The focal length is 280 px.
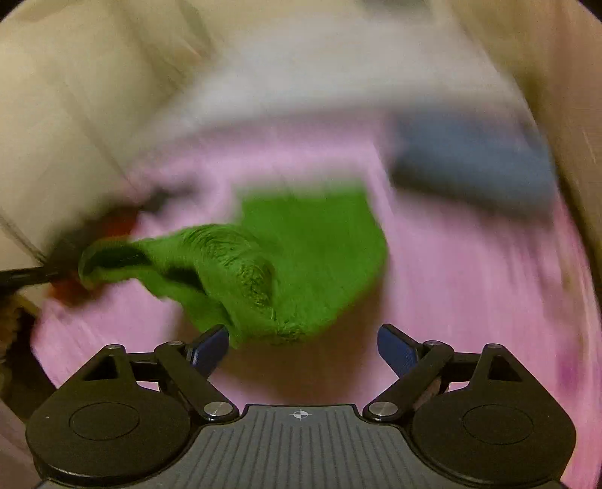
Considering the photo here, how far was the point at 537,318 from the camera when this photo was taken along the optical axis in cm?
28.5

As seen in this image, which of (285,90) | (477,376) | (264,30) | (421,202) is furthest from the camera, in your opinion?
(264,30)

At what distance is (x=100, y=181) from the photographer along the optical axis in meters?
1.590

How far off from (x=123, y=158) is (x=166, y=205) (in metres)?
1.490

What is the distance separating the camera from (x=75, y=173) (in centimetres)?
139.0

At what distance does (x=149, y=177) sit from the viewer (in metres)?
0.961

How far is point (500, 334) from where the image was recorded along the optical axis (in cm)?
29.8

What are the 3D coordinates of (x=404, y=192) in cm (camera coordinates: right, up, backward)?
(20.2, 13.5, -51.4)

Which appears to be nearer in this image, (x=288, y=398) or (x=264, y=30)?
(x=288, y=398)

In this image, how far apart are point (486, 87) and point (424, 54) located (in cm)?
30.4

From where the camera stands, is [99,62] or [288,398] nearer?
[288,398]

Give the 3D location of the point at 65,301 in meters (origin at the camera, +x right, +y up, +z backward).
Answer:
(-0.768, -0.130, -0.670)

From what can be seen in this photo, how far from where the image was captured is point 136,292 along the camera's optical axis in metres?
0.582

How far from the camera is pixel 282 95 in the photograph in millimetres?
769

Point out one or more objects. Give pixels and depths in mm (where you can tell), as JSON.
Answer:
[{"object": "green knit", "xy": [320, 256]}, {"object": "pink blanket", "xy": [470, 286], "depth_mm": 356}]

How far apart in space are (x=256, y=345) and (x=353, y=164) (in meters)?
0.451

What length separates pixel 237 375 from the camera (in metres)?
0.389

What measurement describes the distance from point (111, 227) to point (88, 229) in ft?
0.308
